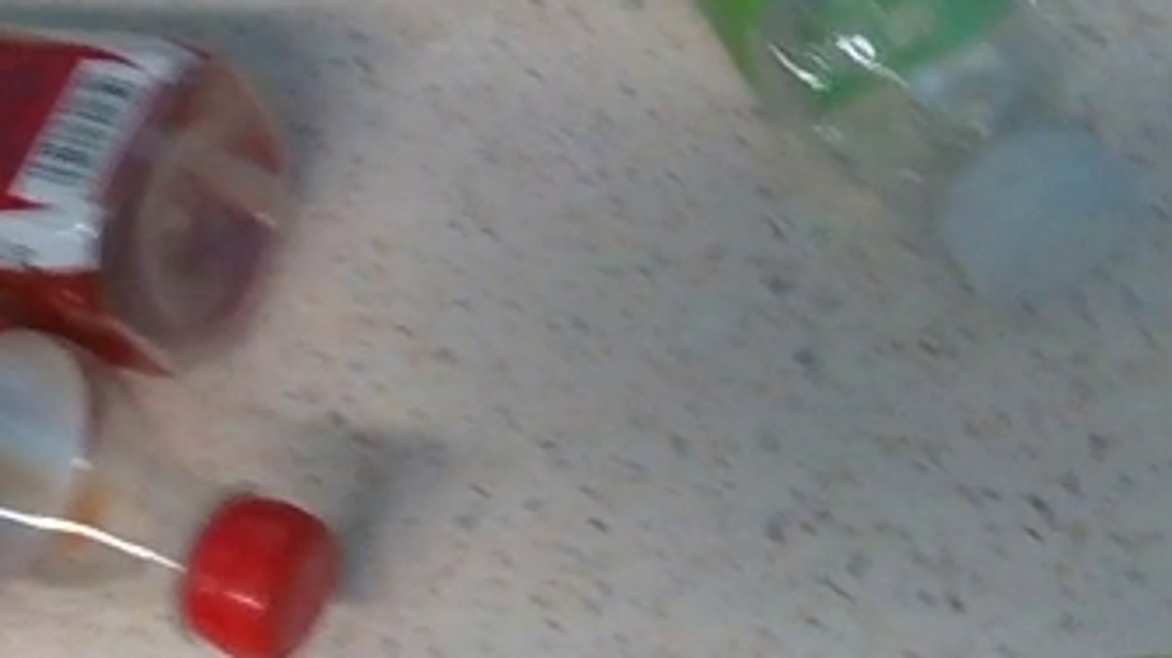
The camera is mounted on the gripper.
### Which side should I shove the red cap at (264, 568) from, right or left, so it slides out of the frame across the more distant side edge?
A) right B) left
B

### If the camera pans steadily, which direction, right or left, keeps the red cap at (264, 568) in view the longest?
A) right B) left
B

